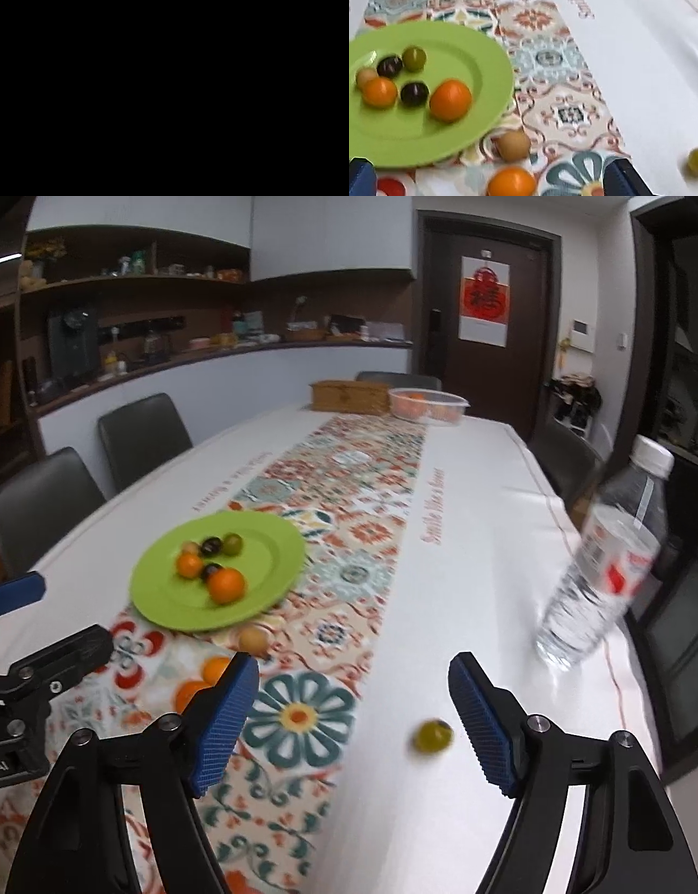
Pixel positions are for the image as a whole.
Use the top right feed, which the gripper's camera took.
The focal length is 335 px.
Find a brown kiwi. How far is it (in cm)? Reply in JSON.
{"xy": [514, 144], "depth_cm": 27.1}
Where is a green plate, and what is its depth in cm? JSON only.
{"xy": [363, 133], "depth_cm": 29.2}
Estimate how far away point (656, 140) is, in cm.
29.3
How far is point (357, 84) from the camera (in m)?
0.33
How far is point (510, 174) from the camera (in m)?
0.24
